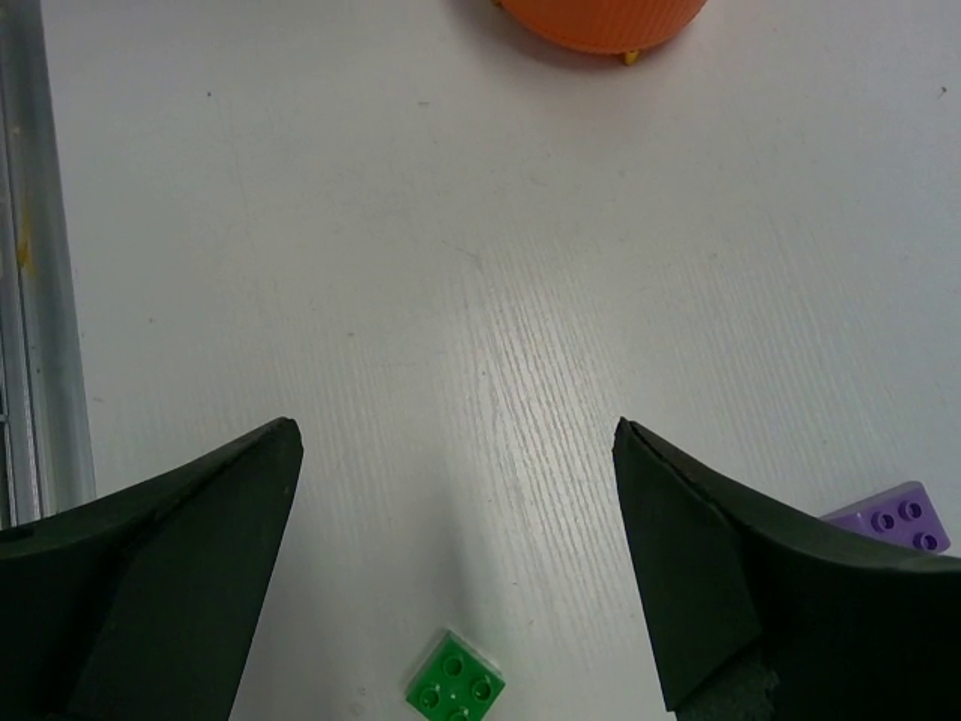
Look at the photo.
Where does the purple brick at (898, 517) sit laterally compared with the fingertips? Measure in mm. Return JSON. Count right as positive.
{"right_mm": 212}
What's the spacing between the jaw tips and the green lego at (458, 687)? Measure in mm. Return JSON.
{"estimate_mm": 160}
